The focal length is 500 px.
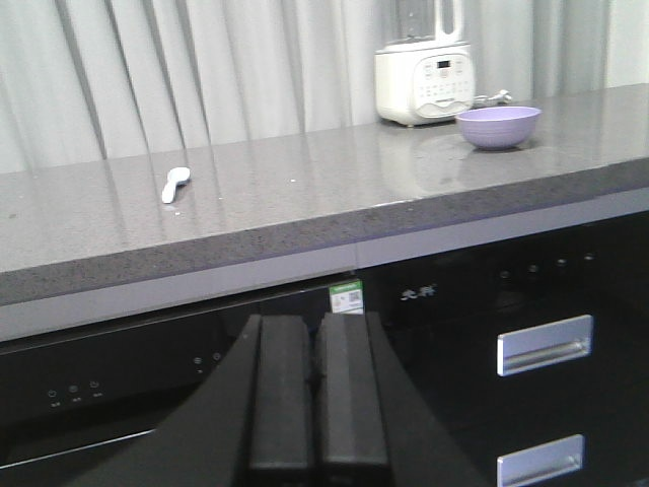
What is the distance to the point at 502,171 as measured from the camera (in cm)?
74.1

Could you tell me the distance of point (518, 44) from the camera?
1.315 meters

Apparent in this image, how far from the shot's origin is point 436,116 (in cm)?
111.8

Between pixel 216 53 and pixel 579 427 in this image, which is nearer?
pixel 579 427

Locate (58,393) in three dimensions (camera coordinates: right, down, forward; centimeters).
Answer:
(-31.8, 21.5, 63.4)

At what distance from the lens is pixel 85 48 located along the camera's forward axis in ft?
3.632

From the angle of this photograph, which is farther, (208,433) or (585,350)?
(585,350)

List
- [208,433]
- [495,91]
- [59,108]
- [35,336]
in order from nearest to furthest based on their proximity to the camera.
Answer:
[208,433] → [35,336] → [59,108] → [495,91]

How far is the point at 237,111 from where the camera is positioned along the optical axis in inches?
47.79

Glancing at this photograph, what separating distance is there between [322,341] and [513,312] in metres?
0.746

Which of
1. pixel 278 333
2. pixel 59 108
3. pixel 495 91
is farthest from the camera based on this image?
pixel 495 91

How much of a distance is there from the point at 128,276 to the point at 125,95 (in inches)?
26.47

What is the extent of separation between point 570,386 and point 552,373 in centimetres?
4.9

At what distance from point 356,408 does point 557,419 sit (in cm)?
93.0

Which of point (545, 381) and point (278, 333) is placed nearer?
point (278, 333)

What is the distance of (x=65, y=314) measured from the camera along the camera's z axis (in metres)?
0.611

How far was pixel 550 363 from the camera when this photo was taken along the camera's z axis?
2.689 feet

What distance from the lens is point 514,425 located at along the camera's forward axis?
0.843 m

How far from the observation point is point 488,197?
68.8 cm

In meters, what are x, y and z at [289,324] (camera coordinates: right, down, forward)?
(-0.005, 0.023, 0.111)

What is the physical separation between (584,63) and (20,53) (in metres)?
1.424

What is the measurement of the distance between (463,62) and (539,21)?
396mm

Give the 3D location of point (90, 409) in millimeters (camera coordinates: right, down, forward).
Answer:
(-285, 243, 653)
